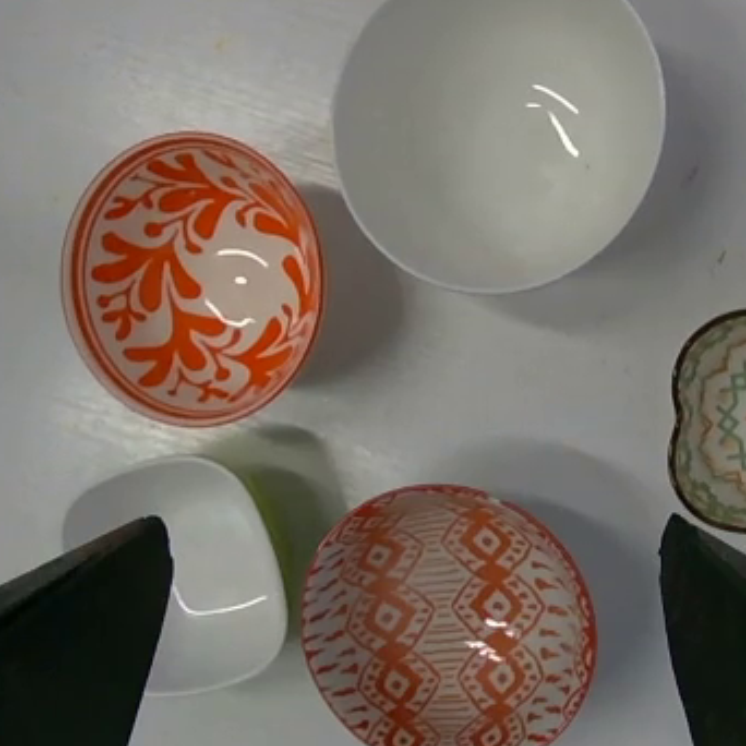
- If the left half of the photo were blacked out, could you still see the red-orange patterned bowl at (193, 251)?
= no
- From the middle of the image, which direction, left or right, should a sideways sweep go so that it reaches the border having never met the red-orange patterned bowl at (193, 251)?
= right
